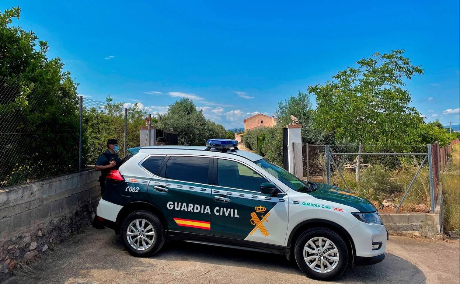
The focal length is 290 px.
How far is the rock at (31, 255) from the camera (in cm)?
432.0
